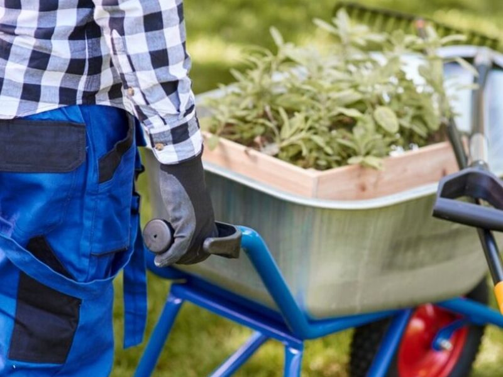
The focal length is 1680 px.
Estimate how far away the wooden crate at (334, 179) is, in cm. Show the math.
Edges: (204, 160), (457, 168)
Real size ≈ 39.7 cm
Size in pixels = √((457 - 204)² + (168 - 160)²) = 253 px
Depth = focal length × real size / size in pixels = 1680 × 39.7 / 253 = 263.6 cm
